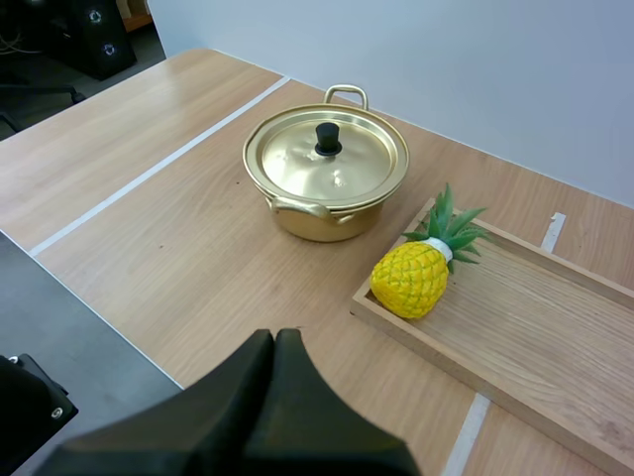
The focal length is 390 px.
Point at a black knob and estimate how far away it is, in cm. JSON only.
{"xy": [329, 146], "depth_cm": 38.2}
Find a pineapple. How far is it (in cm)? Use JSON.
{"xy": [408, 280], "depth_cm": 30.9}
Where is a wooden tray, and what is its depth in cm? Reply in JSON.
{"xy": [527, 327], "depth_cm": 34.3}
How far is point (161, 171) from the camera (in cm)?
49.0
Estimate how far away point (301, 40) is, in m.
0.57
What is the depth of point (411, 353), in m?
0.34
